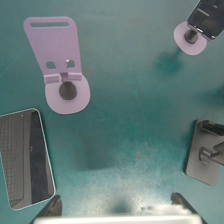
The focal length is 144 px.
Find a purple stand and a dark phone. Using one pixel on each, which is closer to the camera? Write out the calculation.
Purple stand: pixel (54, 44), depth ≈ 18.5 cm
Dark phone: pixel (25, 159), depth ≈ 24.2 cm
Comparison: 18.5 < 24.2
Answer: purple stand
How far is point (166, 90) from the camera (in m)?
0.32
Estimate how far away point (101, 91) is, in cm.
29.2
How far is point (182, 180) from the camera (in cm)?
28.4
